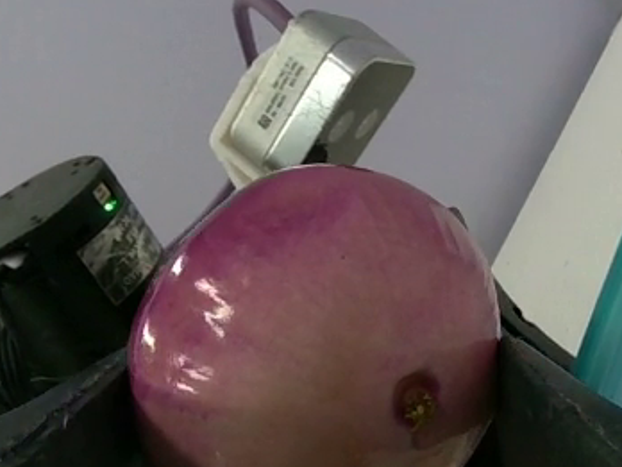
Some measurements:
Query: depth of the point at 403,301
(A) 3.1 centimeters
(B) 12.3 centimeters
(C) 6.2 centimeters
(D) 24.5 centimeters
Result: B
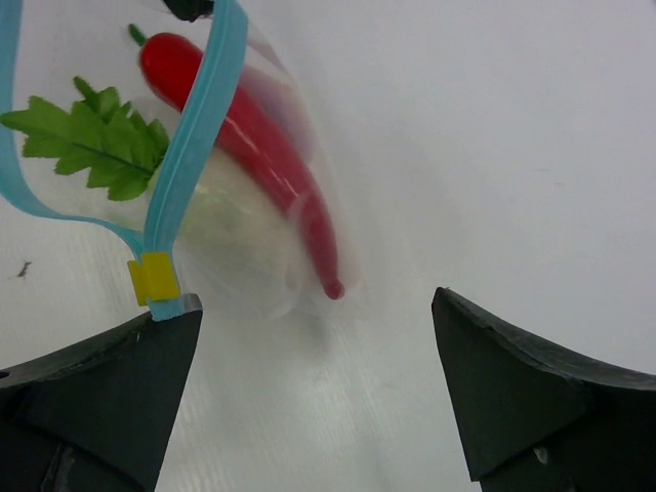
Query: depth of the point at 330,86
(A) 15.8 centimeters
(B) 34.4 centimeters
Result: B
